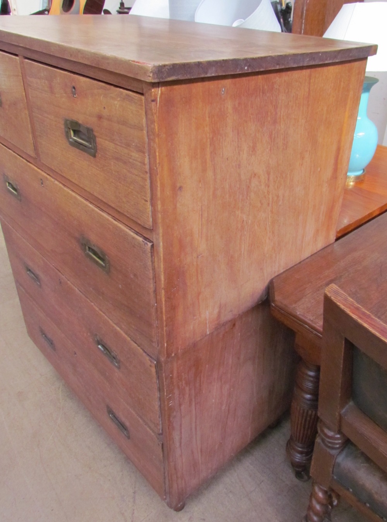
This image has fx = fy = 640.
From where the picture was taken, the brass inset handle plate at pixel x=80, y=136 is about 4.4 ft away.
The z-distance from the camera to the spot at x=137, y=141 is 3.8 ft.
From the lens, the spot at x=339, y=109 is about 4.6 ft away.
